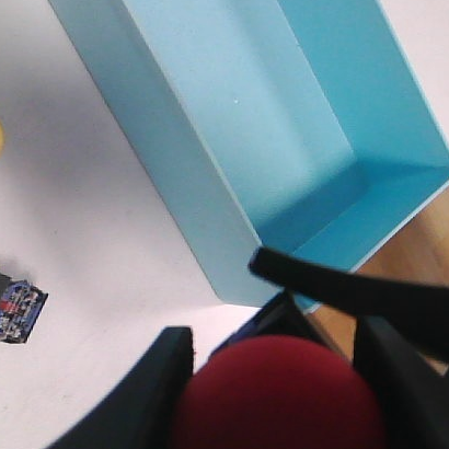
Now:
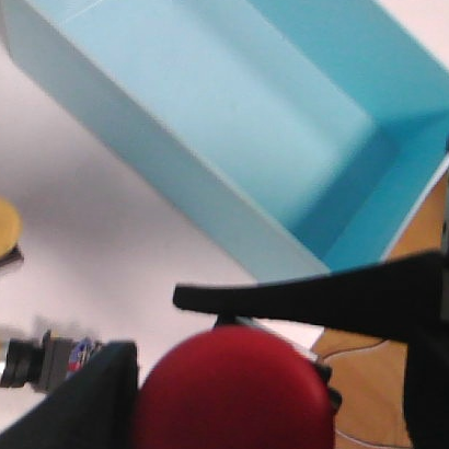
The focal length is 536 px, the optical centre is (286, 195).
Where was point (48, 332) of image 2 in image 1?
out of view
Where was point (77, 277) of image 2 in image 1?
[31, 215]
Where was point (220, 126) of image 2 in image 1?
[215, 111]
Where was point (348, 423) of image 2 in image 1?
hidden
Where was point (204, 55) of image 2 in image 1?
[220, 38]
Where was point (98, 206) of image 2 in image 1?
[73, 151]
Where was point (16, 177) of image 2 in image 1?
[0, 96]
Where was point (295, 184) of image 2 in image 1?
[266, 189]
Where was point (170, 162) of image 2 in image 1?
[163, 133]
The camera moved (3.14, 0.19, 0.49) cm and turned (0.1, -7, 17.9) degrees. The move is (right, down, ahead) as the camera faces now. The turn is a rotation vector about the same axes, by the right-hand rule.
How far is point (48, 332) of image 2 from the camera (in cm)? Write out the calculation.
Match in image 1: out of view, so can't triangulate
Estimated depth ~ 33.0 cm
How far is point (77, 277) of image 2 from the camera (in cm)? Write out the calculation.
Match in image 1: (31, 215)
Lens distortion: small
Without the rotation = (31, 215) rotated by (-0.1, 7, -17.9) degrees = (124, 279)
Disparity in x = 124 - 77 = 47 px
Pixels from centre = 124 - 286 = -162 px
Depth = (focal length * move right - pixels from centre * move ahead) / disparity = (536 * 3.14 - (-162) * 0.49) / 47 = (1683.04 - (-79.38)) / 47 = 1762.42 / 47 = 37.5 cm
